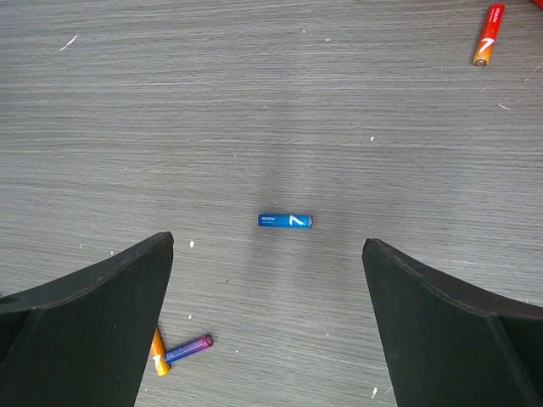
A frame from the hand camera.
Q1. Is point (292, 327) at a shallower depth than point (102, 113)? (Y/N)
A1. Y

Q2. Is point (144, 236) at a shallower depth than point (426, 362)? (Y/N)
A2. N

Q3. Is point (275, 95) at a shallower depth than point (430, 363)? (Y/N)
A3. N

